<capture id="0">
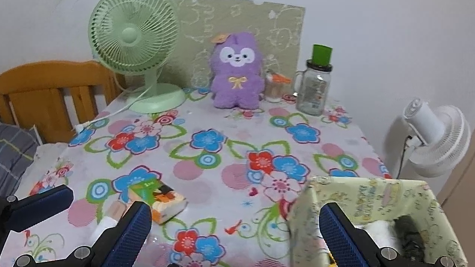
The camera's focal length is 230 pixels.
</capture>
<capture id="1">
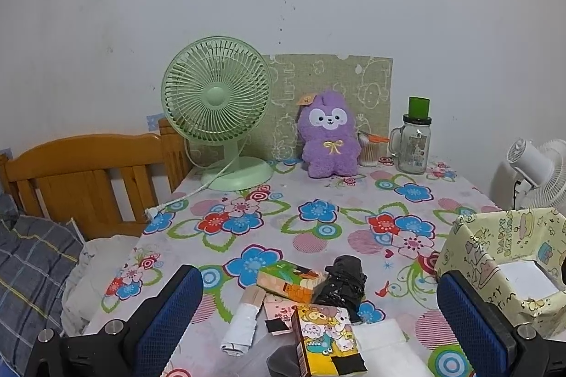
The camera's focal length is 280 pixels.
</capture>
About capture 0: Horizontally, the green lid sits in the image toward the right.
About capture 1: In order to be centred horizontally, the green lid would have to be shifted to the left.
